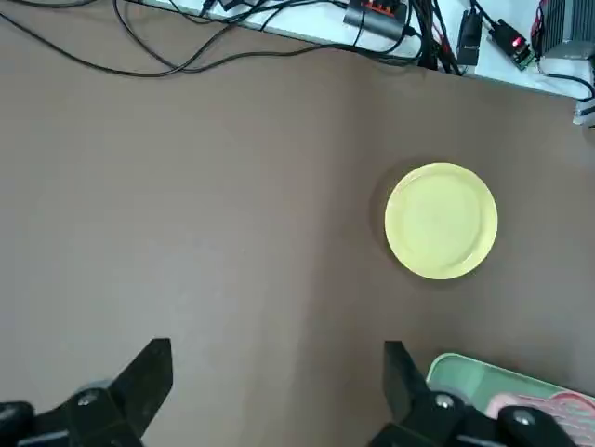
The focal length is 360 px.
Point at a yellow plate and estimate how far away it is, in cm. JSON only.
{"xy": [441, 216], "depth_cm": 58.9}
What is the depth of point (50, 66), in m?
0.559
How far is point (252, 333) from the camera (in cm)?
57.6
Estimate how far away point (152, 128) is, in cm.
56.8
